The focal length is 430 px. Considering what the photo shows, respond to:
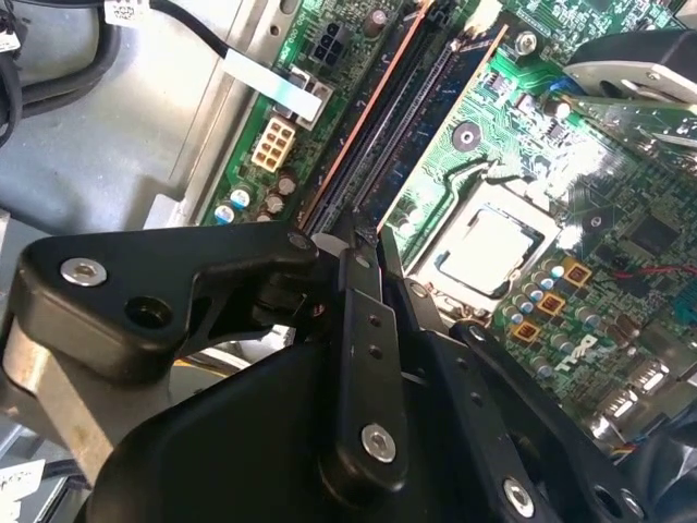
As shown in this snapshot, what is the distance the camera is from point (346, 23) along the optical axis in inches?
6.13

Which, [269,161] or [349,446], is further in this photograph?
[269,161]

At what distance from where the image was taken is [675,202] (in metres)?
0.20

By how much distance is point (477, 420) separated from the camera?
76 mm

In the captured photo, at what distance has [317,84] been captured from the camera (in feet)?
0.52

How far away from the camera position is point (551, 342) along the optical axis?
0.741ft

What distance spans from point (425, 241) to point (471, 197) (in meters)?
0.03

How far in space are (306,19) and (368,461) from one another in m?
0.15

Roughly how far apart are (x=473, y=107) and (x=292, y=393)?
144 mm

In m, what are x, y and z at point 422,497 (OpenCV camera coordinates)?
(0.011, 0.036, 0.064)

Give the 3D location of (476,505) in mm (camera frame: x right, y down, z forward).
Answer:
(19, 36, 62)

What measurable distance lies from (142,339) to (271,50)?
0.14m

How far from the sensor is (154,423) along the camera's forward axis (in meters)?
0.06

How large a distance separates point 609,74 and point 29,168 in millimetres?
229

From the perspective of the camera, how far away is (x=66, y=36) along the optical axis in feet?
0.56

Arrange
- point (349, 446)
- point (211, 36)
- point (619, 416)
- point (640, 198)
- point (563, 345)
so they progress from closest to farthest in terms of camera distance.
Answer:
point (349, 446) → point (211, 36) → point (640, 198) → point (563, 345) → point (619, 416)

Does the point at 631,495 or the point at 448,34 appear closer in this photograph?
the point at 631,495

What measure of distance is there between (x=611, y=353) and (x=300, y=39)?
0.22m

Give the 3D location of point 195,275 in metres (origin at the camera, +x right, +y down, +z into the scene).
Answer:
(-0.029, 0.003, 0.082)

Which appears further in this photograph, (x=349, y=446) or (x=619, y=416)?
(x=619, y=416)

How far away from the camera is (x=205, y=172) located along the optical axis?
7.46 inches

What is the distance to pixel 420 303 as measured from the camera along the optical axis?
121mm

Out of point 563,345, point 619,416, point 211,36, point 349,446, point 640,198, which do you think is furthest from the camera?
point 619,416
